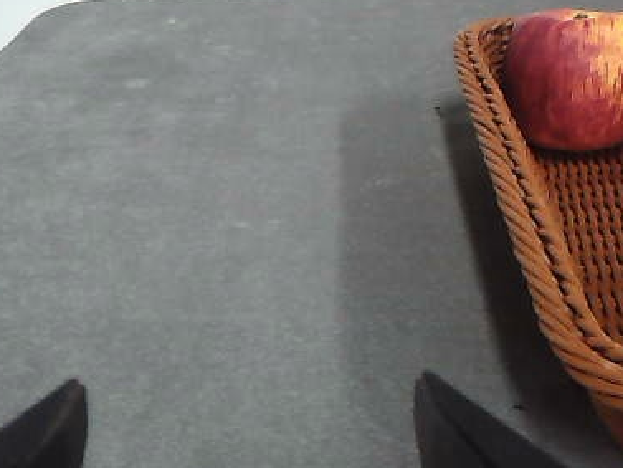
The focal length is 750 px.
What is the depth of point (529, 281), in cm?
23.6
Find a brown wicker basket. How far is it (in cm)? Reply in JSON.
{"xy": [557, 298], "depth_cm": 22.2}
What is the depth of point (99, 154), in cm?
45.4
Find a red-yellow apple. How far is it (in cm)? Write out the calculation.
Location: (579, 78)
Endpoints: (578, 10), (578, 151)
Size in pixels = 151 − 10 = 141 px
True size ≈ 6.8 cm
Depth = focal length × true size / size in pixels = 750 × 6.8 / 141 = 36.2 cm
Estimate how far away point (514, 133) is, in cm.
32.0
